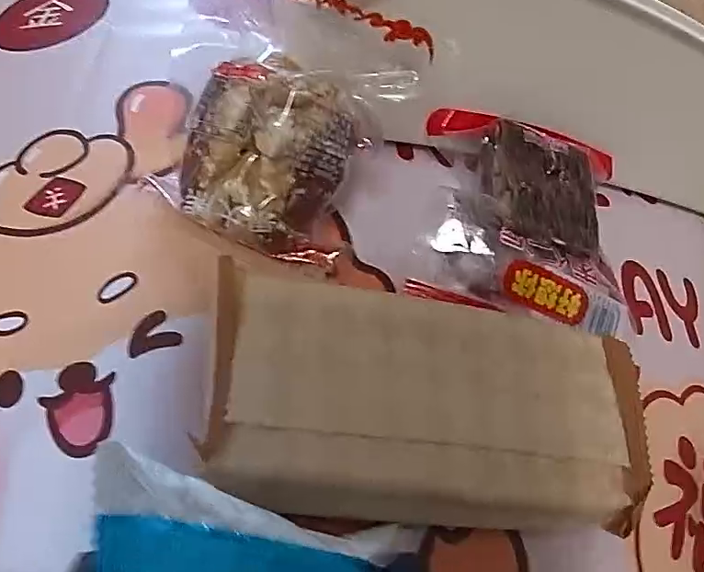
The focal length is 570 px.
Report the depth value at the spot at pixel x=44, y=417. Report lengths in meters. Approximately 0.120 m.
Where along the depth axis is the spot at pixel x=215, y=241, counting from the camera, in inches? Approximately 6.2 in.
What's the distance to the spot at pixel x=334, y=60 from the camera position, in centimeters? Approximately 14.2 cm.
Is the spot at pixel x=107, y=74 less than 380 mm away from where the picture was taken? Yes.
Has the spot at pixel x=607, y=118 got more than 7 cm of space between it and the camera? Yes.
